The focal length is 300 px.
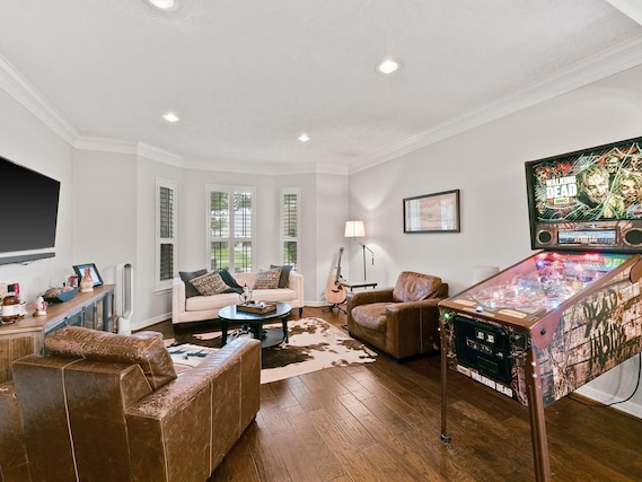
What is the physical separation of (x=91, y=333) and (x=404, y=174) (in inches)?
160

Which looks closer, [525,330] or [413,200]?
[525,330]

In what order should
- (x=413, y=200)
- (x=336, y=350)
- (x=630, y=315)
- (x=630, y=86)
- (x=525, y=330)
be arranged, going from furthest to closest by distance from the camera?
(x=413, y=200), (x=336, y=350), (x=630, y=86), (x=630, y=315), (x=525, y=330)

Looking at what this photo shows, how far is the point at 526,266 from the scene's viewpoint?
2178 millimetres

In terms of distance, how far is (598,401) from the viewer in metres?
2.41

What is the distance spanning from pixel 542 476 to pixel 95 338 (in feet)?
7.24

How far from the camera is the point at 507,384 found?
156 cm

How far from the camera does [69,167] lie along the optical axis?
3891mm

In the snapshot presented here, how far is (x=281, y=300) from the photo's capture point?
477cm

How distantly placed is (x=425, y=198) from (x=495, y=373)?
279 centimetres

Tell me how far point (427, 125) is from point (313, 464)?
368 cm

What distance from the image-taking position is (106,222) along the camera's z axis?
419 cm

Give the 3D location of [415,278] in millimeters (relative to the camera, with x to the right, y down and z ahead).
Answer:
(1239, 485, 3891)

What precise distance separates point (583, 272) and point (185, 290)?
4503 millimetres

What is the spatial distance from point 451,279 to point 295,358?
2104mm

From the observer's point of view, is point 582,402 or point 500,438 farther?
point 582,402

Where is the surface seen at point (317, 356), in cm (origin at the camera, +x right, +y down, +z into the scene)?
(-4, 129, 335)

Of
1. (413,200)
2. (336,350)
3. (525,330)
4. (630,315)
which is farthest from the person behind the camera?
(413,200)

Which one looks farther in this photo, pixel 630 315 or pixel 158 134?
pixel 158 134

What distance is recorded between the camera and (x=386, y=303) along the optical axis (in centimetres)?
399

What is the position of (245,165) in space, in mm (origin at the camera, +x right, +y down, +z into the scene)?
(-1438, -1441, 5696)

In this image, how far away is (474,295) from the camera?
6.55ft

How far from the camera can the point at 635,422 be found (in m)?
2.14
